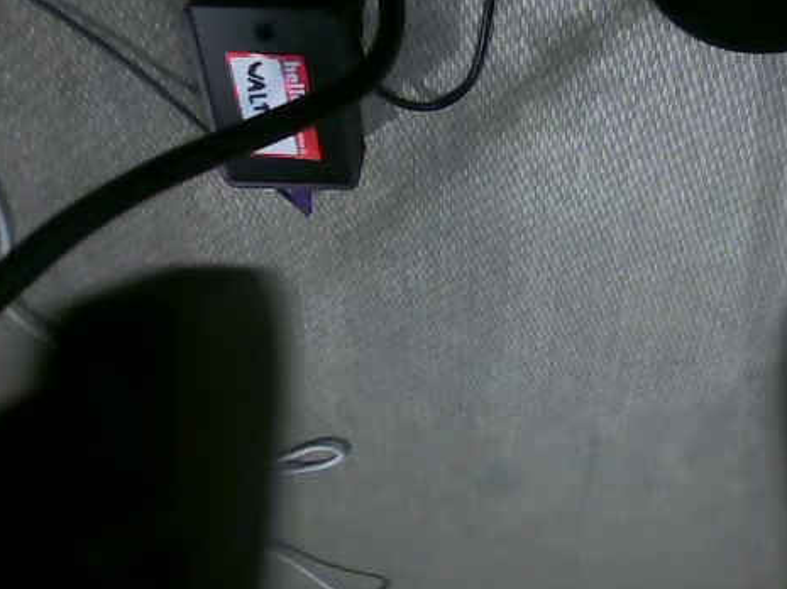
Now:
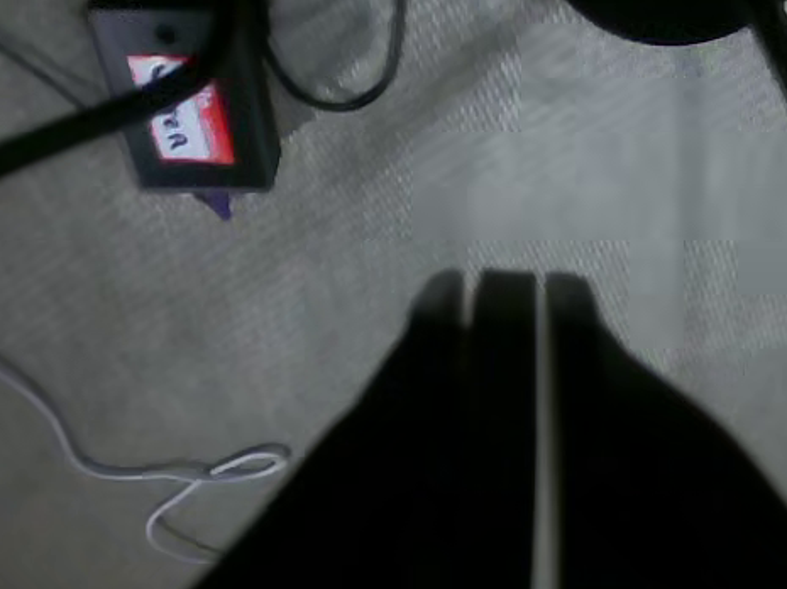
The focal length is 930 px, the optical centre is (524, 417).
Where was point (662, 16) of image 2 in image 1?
[755, 23]
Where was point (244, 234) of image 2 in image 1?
[320, 230]
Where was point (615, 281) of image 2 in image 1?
[688, 287]
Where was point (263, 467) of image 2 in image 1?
[323, 460]
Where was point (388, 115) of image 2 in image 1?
[470, 116]
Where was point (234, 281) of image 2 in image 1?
[308, 276]
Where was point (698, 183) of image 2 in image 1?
[775, 192]
